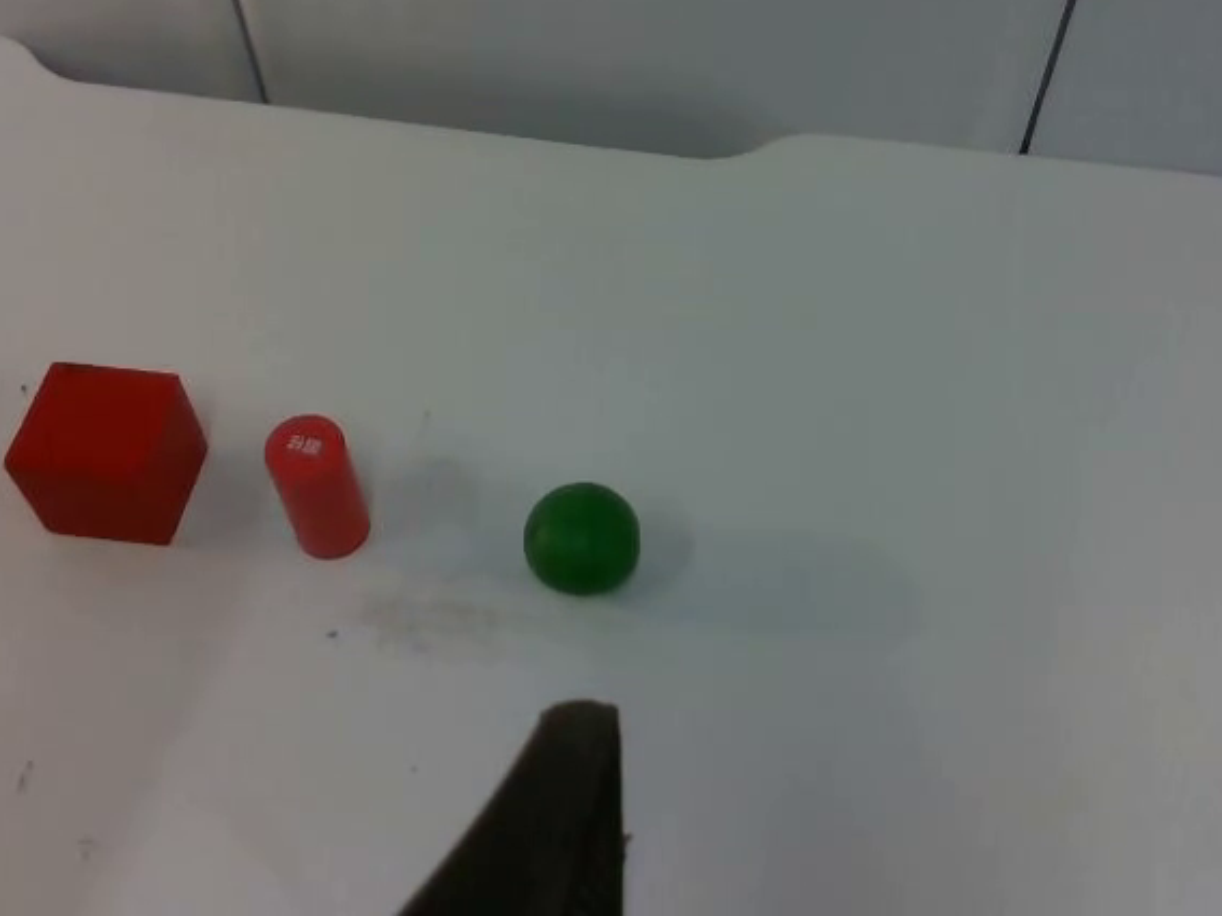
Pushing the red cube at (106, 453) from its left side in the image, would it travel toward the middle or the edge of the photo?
the middle

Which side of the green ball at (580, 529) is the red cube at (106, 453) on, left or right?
left

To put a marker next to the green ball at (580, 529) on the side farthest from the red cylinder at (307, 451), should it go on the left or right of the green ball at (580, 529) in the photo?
right

